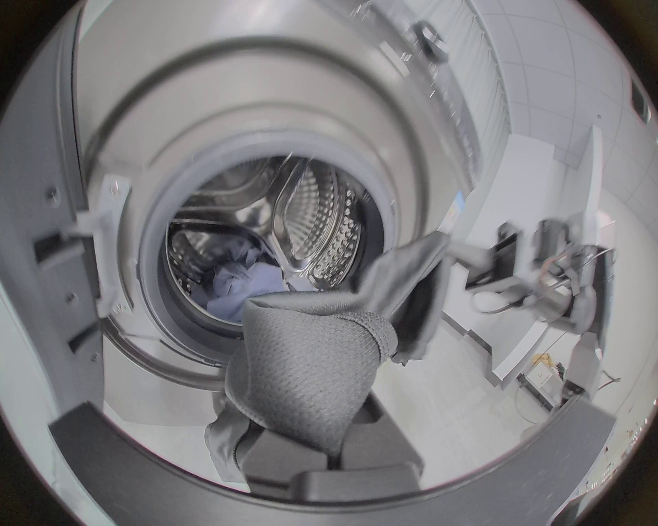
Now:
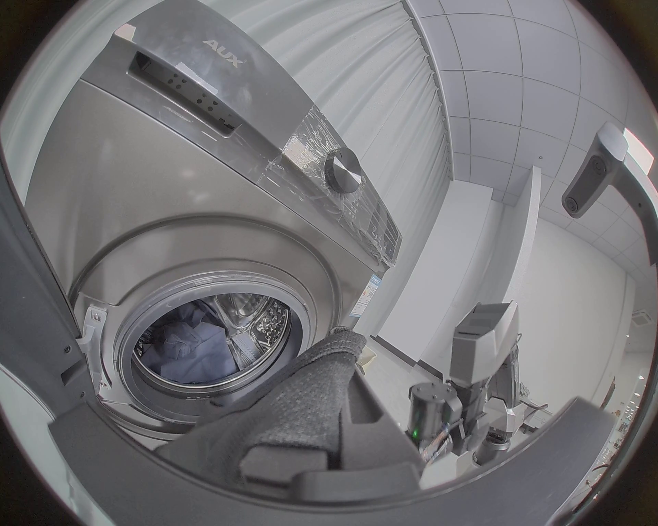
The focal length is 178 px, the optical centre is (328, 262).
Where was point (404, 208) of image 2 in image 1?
hidden
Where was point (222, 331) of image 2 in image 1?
[278, 271]
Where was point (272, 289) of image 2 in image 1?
[357, 164]
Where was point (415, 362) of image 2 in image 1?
[466, 331]
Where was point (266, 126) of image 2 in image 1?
out of view
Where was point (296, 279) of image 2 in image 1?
[385, 163]
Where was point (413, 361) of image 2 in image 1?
[463, 330]
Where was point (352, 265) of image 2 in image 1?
[444, 164]
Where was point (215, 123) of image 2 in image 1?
out of view
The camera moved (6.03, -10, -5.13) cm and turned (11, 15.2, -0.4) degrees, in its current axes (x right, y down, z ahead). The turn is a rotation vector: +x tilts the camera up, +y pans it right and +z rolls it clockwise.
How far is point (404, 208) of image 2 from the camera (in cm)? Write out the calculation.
In image 1: hidden, so can't triangulate
Estimated depth ≈ 153.8 cm
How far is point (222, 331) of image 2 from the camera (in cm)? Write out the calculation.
In image 1: (278, 271)
Lens distortion: too large to triangulate
Estimated depth ≈ 45.5 cm
